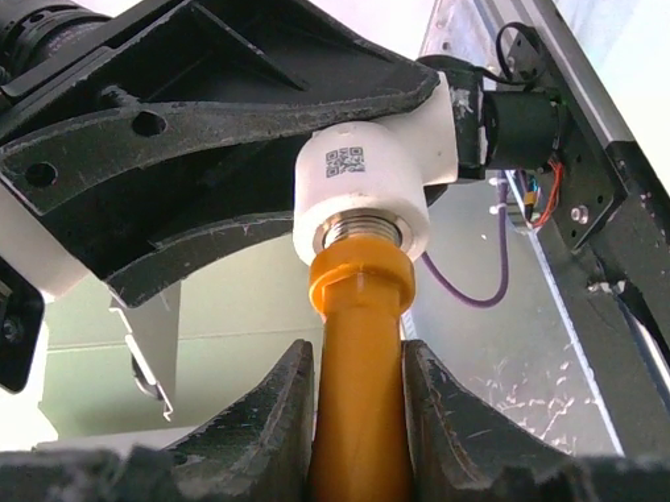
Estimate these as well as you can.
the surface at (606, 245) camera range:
401 mm.
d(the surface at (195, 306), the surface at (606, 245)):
1370 mm.
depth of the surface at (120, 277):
200 mm.
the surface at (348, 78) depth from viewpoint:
165 mm.
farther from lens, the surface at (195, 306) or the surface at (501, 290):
The surface at (195, 306).
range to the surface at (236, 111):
161 mm.
